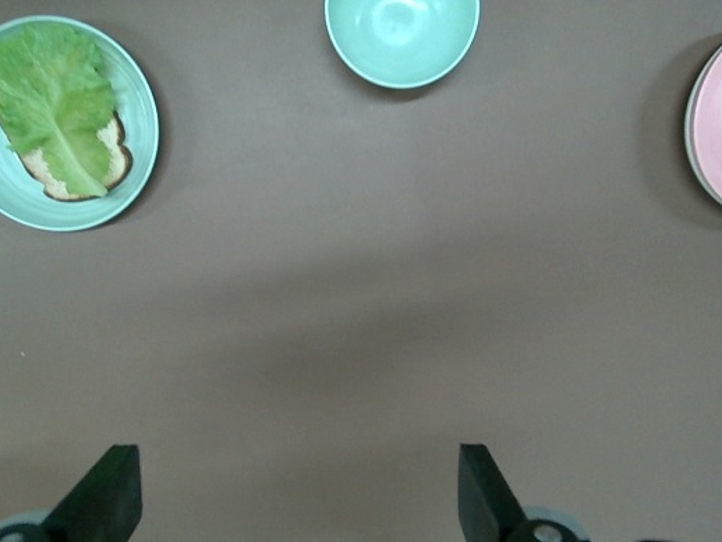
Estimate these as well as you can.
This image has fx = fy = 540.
Input: distance camera point (431,503)
A rough figure will do. Write numbers in words.
Output: Six hundred ten millimetres
Input: Could you estimate how far point (508,124) is from the camera? A rough figure will do. Write numbers in words.
Output: Five hundred thirty-nine millimetres
Input: Which one is farther, camera-wise: point (57,475) or point (48,135)?
Output: Point (57,475)
Input: Please report the distance between the lens and point (255,49). A rough figure will do. Write numbers in words.
Output: Five hundred twelve millimetres
Input: Estimate how far from the lens point (448,197) is. A rough figure will do. Write numbers in words.
Output: Five hundred forty-nine millimetres
